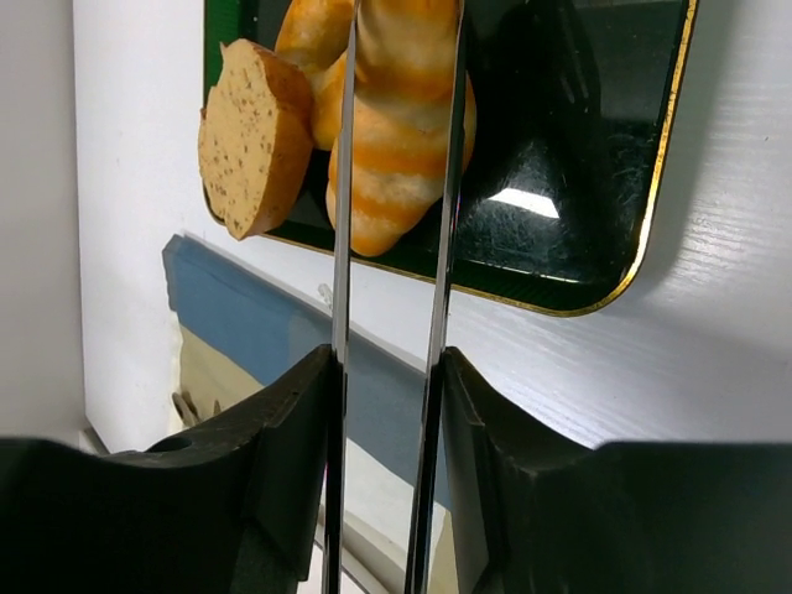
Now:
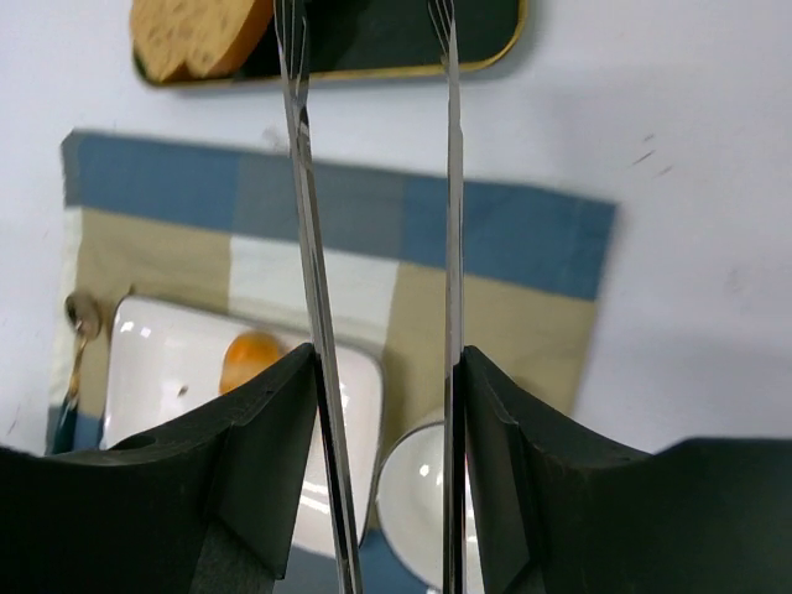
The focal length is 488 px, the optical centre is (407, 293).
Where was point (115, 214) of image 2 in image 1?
[200, 331]
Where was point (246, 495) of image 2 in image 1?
on the gripper
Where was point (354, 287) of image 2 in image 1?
[396, 511]
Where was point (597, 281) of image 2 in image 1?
out of view
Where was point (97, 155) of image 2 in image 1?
[186, 268]
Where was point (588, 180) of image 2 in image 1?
hidden
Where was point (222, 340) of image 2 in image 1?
hidden
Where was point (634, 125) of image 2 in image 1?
out of view
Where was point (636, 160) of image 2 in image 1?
out of view
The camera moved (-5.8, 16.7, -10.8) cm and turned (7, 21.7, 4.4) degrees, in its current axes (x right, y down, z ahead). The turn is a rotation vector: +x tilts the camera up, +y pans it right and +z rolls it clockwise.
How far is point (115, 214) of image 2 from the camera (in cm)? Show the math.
Same point in image 1: (200, 331)
Lens distortion: small
Corrected for the turn = (200, 331) rotated by (-7, -21.7, -4.4) degrees = (-77, 443)
Disparity in y = 443 − 214 = 229 px
Pixels from centre = 443 − 293 = 150 px
Depth = (focal length × move down − pixels from centre × move ahead) ÷ disparity = (488 × 16.7 − 150 × (-10.8)) ÷ 229 = (8149.6 − (-1620)) ÷ 229 = 9769.6 ÷ 229 = 42.7 cm
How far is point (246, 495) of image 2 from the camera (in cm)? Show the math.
Same point in image 1: it moves with the camera, so can't triangulate
Depth by eye ≈ 8.6 cm
